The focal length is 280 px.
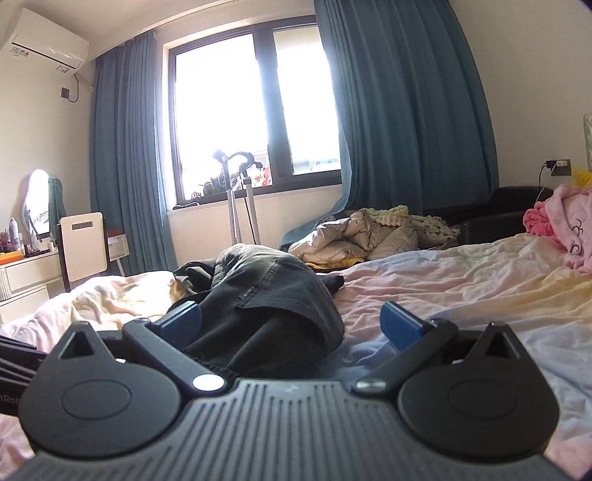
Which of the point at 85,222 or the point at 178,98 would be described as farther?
the point at 178,98

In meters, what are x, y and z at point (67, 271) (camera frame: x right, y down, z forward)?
(-1.126, 0.170, 1.058)

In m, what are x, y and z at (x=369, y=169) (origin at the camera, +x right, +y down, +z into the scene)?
(0.478, -0.415, 1.592)

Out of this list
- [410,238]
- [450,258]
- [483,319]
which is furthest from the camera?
[410,238]

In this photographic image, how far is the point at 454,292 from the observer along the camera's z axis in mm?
430

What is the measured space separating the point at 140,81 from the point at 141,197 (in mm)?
928

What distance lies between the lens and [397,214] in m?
1.232

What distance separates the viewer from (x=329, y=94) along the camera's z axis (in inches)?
69.06

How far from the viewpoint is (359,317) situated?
400 mm

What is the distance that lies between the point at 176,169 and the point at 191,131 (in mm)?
319

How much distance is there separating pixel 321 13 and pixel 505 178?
5.655 feet

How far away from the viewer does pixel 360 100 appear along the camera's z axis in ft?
5.041

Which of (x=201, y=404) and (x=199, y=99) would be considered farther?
(x=199, y=99)

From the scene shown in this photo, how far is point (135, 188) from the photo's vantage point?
173.1 centimetres

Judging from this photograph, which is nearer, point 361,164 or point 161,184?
point 361,164

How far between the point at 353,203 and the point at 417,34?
1.366m

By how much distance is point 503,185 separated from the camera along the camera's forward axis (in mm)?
1506

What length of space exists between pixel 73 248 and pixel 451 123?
238.7 centimetres

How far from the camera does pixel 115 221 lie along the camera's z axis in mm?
1780

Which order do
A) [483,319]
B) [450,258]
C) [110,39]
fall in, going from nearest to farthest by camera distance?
[483,319]
[450,258]
[110,39]

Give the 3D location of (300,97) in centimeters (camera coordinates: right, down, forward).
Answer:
(7.3, -99.5, 179.0)

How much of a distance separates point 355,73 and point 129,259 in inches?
79.81

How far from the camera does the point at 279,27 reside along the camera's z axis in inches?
66.81
